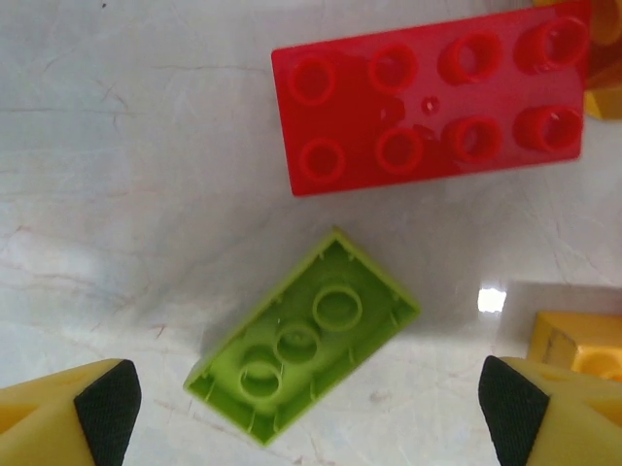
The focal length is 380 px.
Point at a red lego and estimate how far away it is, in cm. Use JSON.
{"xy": [478, 94], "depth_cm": 7.8}
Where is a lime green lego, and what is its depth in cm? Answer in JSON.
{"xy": [337, 308], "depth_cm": 10.4}
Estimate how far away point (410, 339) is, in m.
0.116
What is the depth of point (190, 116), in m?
0.100
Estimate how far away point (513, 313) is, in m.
0.112
